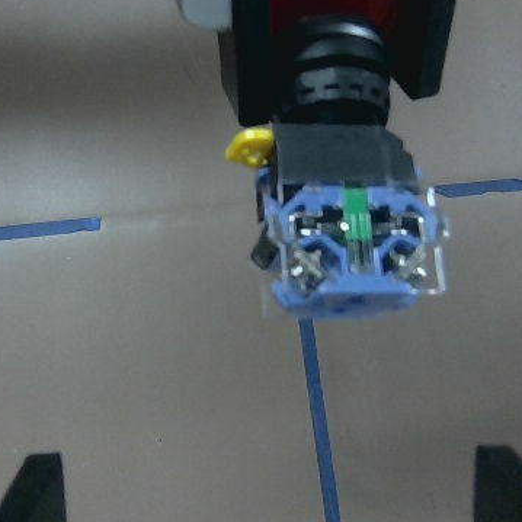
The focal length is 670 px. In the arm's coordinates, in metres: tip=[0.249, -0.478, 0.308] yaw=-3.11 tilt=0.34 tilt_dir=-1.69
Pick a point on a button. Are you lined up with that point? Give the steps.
Button: pixel (351, 224)
Going straight down, the gripper lands at: (213, 418)
Offset right in the picture ≈ 0.025 m
Offset up in the picture ≈ 0.060 m
Picture right, in the arm's axes = (cos(yaw), sin(yaw)) = (cos(-3.11), sin(-3.11)) = (-1.000, -0.032)
Picture up, in the arm's axes = (-sin(yaw), cos(yaw)) = (0.032, -1.000)
Move = offset right × picture right + offset up × picture up = 0.025 × (-1.000, -0.032) + 0.060 × (0.032, -1.000) = (-0.023, -0.061) m
Goal = tip + move = (0.249, -0.478) + (-0.023, -0.061) = (0.226, -0.539) m
Distance to move = √((-0.023)² + (-0.061)²) = 0.065 m
Lined up (within 0.02 m)? 0.065 ≥ 0.02, so no
